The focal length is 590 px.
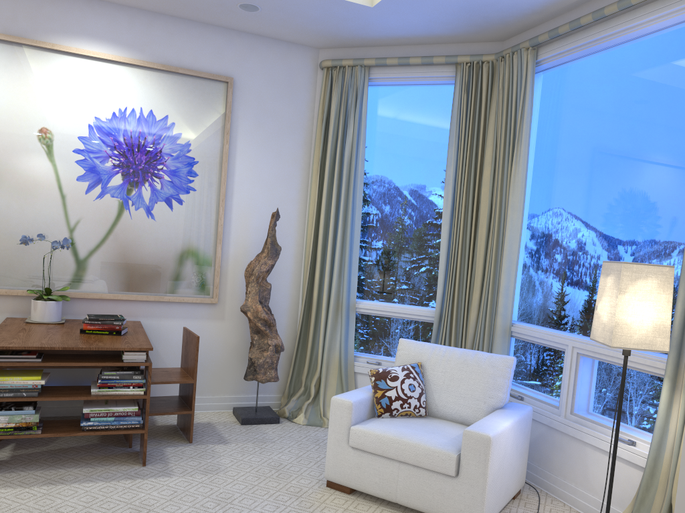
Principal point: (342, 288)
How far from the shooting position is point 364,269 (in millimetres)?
4050

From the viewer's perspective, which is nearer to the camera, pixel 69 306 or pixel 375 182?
pixel 69 306

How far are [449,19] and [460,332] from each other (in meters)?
1.84

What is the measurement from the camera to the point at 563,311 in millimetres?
3138

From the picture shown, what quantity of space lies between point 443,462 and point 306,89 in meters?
2.66

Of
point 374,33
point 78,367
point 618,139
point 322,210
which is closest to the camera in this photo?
point 618,139

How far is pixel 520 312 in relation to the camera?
3.45 meters

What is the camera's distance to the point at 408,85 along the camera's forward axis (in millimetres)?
3899

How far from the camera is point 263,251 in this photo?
3.83 meters

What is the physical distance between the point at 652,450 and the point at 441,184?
205cm

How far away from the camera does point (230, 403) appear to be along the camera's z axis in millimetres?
4014

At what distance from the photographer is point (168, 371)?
137 inches

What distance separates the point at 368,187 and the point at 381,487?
2070mm

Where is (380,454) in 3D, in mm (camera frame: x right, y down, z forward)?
(175, 758, 2697)

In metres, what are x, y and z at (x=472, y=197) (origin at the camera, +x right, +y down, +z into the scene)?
(0.80, -0.56, 3.66)

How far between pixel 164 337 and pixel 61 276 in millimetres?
716

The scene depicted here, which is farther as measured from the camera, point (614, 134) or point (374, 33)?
point (374, 33)

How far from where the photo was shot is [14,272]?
3.44m

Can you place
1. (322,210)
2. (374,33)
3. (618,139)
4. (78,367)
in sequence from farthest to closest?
(322,210)
(374,33)
(78,367)
(618,139)

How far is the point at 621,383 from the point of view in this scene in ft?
7.45

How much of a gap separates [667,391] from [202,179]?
285 centimetres

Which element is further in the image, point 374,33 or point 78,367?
point 374,33

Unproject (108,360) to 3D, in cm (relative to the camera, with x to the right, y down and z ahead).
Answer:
(-114, 35, 289)
